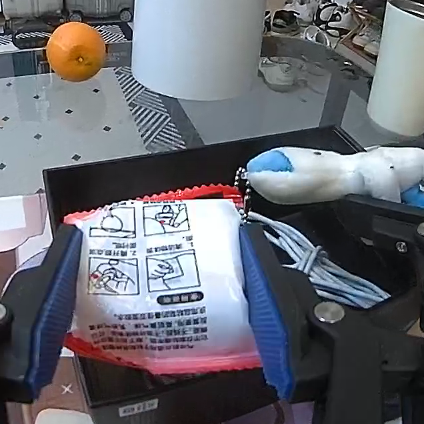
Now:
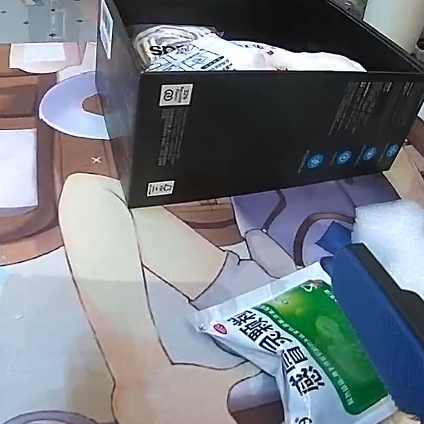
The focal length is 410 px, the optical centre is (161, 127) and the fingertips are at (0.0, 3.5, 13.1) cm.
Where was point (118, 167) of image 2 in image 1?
[92, 398]
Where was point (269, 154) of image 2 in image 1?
[253, 394]
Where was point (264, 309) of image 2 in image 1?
out of view
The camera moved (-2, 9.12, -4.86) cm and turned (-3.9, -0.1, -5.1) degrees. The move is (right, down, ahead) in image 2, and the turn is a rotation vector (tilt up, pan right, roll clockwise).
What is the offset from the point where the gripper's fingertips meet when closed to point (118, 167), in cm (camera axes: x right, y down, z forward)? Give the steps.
Same point in image 1: (92, 398)
Lens distortion: too large to triangulate
Estimated depth ≈ 20.6 cm
Right of the camera = (x - centre x) · depth / focal length = (118 - 161) · 20.6 / 410 = -2.2 cm
Down from the camera = (y - centre y) · depth / focal length = (167 - 127) · 20.6 / 410 = 2.0 cm
From the fingertips = (right, down, depth) - fingertips = (-2.2, 2.0, 20.6) - (0.0, 3.5, 13.1) = (-2.2, -1.5, 7.5) cm
Between the fingers? no
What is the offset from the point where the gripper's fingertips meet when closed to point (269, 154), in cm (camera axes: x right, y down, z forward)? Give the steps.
Same point in image 1: (253, 394)
Lens distortion: too large to triangulate
Estimated depth ≈ 19.5 cm
Right of the camera = (x - centre x) · depth / focal length = (269 - 161) · 19.5 / 410 = 5.1 cm
Down from the camera = (y - centre y) · depth / focal length = (154 - 127) · 19.5 / 410 = 1.3 cm
From the fingertips = (right, down, depth) - fingertips = (5.1, 1.3, 19.5) - (0.0, 3.5, 13.1) = (5.1, -2.2, 6.4) cm
Between the fingers? no
